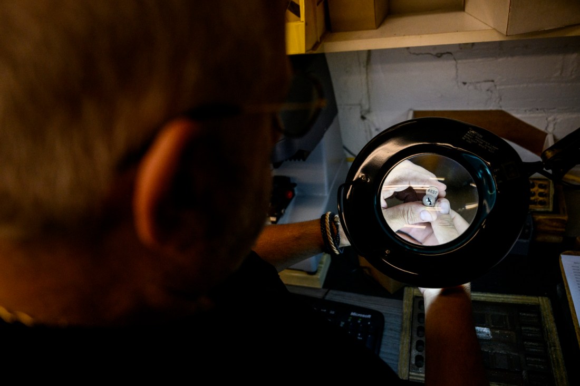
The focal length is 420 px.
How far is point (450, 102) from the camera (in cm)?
83.4
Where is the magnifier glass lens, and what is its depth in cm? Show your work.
Position in the image: (429, 199)
Edge pixels: (379, 199), (477, 199)
Apparent size = 477 - 379 = 98 px
Real size: about 12.5 cm
Distance from the camera = focal length * real size / apparent size = 420 * 12.5 / 98 = 53.6 cm
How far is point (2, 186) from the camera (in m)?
0.261
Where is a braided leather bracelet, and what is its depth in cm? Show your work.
Position in the image: (330, 232)
Edge pixels: (328, 212), (334, 254)
Apparent size = sqrt((334 - 328)^2 + (254 - 212)^2) = 42 px
Real size: about 6.5 cm
Distance from the camera = focal length * real size / apparent size = 420 * 6.5 / 42 = 65.0 cm
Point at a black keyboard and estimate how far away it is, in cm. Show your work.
Position in the image: (353, 320)
Edge pixels: (301, 295), (382, 336)
Apparent size = sqrt((382 - 301)^2 + (336 - 295)^2) = 91 px
Real size: about 14.6 cm
Distance from the camera = focal length * real size / apparent size = 420 * 14.6 / 91 = 67.4 cm
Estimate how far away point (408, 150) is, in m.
0.493
